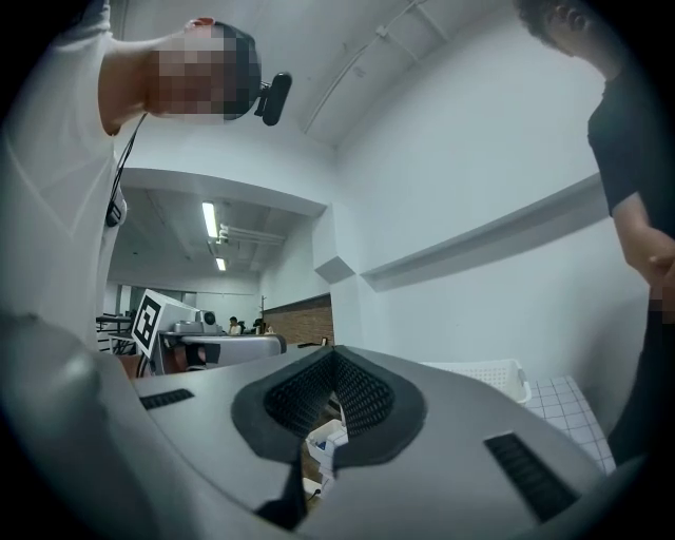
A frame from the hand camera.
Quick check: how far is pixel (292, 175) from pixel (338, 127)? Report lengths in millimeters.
The straight-line distance between pixel (292, 175) and pixel (338, 127) is 897 millimeters.

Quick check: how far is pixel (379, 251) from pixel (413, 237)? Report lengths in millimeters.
The straight-line distance between pixel (379, 251) and pixel (413, 237) is 278 millimeters.

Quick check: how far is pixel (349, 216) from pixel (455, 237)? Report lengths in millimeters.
The straight-line distance between pixel (349, 216) and pixel (455, 237) is 905 millimeters.

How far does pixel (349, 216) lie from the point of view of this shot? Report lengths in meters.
Pixel (349, 216) lies at roughly 1.382 meters from the camera.

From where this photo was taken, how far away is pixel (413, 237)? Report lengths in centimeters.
Pixel (413, 237) is at a depth of 85.6 centimeters.

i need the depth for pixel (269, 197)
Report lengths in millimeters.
Pixel (269, 197) is at a depth of 1216 millimeters.

